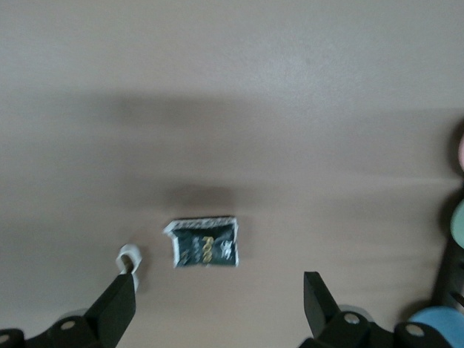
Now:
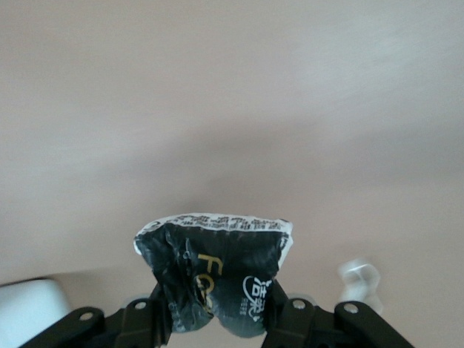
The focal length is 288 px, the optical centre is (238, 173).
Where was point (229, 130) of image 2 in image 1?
[22, 83]
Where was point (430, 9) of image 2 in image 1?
[235, 43]
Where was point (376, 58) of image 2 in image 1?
[180, 68]
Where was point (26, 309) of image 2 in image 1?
out of view
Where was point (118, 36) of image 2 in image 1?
out of view
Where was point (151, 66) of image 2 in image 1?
out of view
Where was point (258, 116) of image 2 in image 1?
[56, 79]
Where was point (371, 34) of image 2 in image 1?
[181, 43]
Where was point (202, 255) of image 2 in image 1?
moved
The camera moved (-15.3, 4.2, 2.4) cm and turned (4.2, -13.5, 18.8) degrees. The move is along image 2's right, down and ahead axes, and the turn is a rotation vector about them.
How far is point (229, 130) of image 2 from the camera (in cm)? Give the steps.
Same point in image 1: (22, 83)
Lens distortion: small
Without the rotation = (22, 83) rotated by (-4.2, 13.5, -18.8) degrees = (103, 169)
Shift in x = 103 - 229 = -126 px
Pixels from centre = 103 - 238 = -135 px
Depth = (focal length * move right - pixels from centre * move ahead) / shift = (288 * (-15.3) - (-135) * 2.4) / (-126) = (-4406.4 - (-324)) / (-126) = -4082.4 / (-126) = 32.4 cm
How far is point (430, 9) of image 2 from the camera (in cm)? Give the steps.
Same point in image 1: (235, 43)
Lens distortion: small
Without the rotation = (235, 43) rotated by (-4.2, 13.5, -18.8) degrees = (264, 63)
Shift in x = 264 - 430 = -166 px
Pixels from centre = 264 - 238 = 26 px
Depth = (focal length * move right - pixels from centre * move ahead) / shift = (288 * (-15.3) - 26 * 2.4) / (-166) = (-4406.4 - 62.4) / (-166) = -4468.8 / (-166) = 26.9 cm
